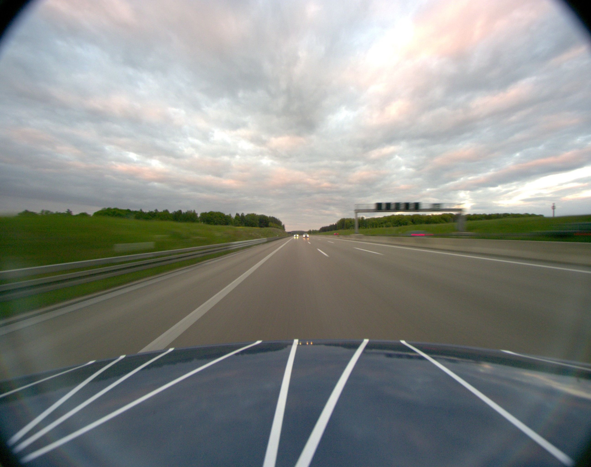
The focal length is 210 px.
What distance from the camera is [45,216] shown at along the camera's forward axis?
33.6 feet

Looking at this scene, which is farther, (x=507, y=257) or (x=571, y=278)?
(x=507, y=257)

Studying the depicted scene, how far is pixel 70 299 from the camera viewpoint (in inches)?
212

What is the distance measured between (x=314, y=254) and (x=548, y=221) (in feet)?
119

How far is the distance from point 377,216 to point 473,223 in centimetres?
1963

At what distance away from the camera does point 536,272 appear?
726 cm

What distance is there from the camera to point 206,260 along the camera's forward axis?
13.0 meters

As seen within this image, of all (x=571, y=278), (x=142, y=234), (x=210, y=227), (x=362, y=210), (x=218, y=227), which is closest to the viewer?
(x=571, y=278)

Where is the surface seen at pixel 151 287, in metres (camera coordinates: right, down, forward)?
(-4.80, 1.73, 6.89)

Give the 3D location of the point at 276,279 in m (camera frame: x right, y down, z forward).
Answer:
(-0.72, 1.59, 7.61)

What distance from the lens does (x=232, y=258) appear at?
49.0 ft

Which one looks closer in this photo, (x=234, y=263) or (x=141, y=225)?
(x=234, y=263)

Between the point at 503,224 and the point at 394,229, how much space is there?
127 feet

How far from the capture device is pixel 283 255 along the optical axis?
1570 centimetres

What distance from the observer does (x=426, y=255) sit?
13053 millimetres

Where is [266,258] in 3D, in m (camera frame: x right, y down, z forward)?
(-2.05, 1.54, 13.96)

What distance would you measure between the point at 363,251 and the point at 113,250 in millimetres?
16506

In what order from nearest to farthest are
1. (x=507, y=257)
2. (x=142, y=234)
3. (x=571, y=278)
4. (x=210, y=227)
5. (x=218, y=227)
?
(x=571, y=278) → (x=507, y=257) → (x=142, y=234) → (x=210, y=227) → (x=218, y=227)

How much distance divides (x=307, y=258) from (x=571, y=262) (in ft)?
36.3

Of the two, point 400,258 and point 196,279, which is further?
point 400,258

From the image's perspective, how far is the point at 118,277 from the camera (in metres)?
6.18

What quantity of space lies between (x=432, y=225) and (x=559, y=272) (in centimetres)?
5378

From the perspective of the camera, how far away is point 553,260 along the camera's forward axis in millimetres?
8272
